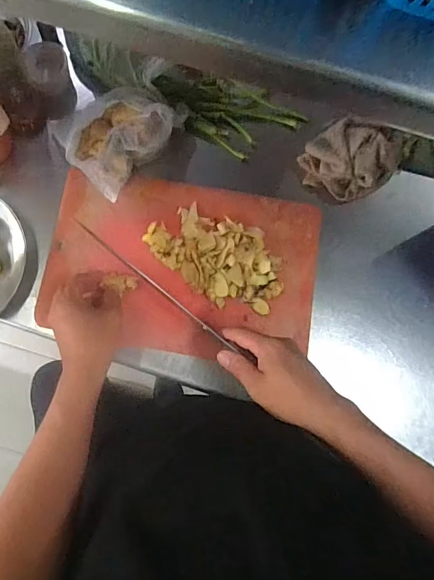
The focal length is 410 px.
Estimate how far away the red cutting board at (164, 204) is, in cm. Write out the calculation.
Edge pixels: (50, 248), (313, 290)
True size ≈ 36.0 cm
Size in pixels = √((313 − 50)² + (290 − 248)²) = 266 px
Distance = focal length × true size / size in pixels = 410 × 36.0 / 266 = 55.5 cm
